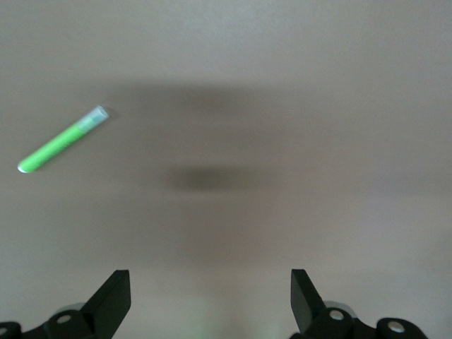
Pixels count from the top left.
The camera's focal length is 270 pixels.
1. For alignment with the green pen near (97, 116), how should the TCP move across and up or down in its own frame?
5.5in to the left / 4.5in up
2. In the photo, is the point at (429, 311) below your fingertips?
yes
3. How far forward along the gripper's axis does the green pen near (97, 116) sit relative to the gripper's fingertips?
6.3in
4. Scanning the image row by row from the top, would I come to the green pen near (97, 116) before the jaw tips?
yes
